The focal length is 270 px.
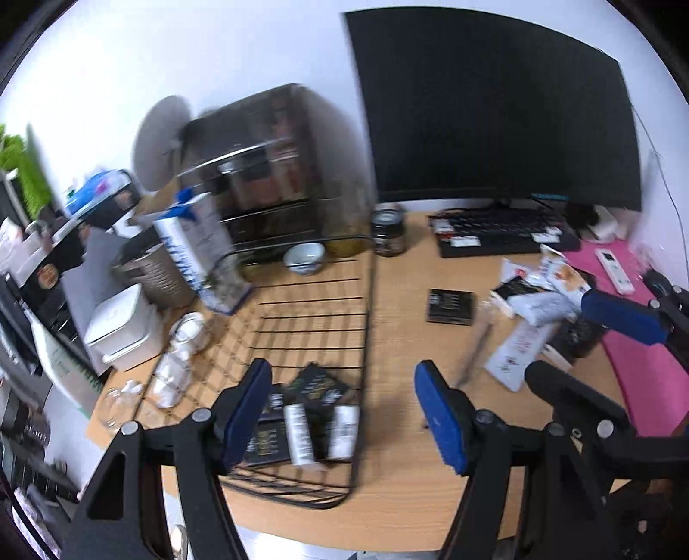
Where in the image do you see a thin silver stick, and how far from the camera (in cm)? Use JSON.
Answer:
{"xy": [473, 349], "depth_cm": 29.2}

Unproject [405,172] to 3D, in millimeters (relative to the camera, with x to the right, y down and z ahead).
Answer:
(87, -164, 326)

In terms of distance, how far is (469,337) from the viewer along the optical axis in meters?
0.306

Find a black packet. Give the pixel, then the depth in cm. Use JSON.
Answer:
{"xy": [449, 306], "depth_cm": 32.3}

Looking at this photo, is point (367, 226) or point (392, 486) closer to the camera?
point (392, 486)

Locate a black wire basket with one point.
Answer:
(370, 302)

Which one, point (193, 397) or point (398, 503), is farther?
point (193, 397)

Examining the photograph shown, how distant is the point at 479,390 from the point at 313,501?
213 mm

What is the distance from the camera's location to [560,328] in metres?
0.251

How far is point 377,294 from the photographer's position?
39.7cm

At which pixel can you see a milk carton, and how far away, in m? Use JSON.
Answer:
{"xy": [194, 250], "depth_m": 0.335}

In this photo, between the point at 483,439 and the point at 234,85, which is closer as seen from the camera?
the point at 483,439

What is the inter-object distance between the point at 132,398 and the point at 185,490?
434mm

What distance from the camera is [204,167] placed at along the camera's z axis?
38.0cm

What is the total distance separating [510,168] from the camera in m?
0.287

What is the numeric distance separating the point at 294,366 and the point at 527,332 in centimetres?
30.7

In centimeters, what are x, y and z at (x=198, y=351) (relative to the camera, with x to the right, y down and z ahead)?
(-22.6, 9.2, 36.6)

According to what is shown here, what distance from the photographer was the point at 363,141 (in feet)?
1.533

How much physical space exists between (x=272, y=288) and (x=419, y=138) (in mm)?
339

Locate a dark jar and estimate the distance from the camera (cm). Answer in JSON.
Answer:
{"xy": [387, 233], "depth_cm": 42.3}

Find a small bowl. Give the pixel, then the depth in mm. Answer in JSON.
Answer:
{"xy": [304, 256], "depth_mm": 451}

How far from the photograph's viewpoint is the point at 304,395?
269 millimetres

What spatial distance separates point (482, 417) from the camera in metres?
0.071
